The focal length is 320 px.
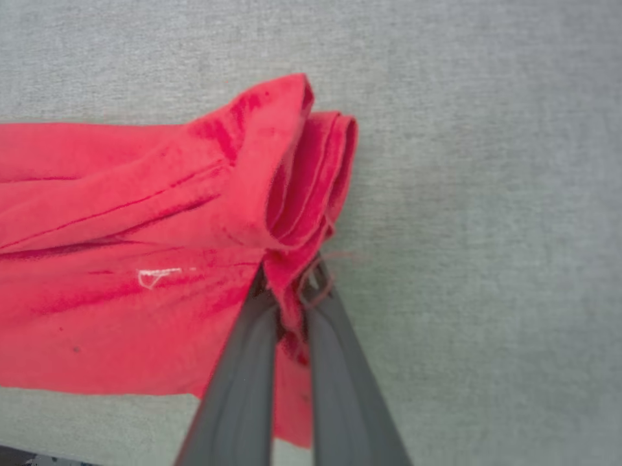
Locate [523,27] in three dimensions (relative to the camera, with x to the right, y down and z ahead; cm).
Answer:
(8.7, -8.5, 13.1)

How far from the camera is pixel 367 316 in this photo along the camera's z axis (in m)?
0.134

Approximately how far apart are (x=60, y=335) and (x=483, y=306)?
0.200m

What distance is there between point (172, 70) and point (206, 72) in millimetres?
17

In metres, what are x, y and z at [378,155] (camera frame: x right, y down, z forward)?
(0.028, -0.032, 0.133)

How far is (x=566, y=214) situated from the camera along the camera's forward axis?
128mm

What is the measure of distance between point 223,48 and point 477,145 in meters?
0.117

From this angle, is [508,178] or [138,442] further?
[138,442]

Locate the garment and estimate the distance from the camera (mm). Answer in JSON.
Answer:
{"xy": [69, 259], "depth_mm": 145}

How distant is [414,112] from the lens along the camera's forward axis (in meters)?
0.132

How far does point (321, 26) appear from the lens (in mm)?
136

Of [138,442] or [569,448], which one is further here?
[138,442]

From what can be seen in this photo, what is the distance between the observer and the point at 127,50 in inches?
5.64

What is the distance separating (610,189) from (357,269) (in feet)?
0.339

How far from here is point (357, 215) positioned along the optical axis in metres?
0.133

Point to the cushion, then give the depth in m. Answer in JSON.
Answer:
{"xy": [524, 195], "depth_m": 0.129}

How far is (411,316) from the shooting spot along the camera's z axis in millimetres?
133

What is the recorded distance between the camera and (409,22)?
0.439 feet
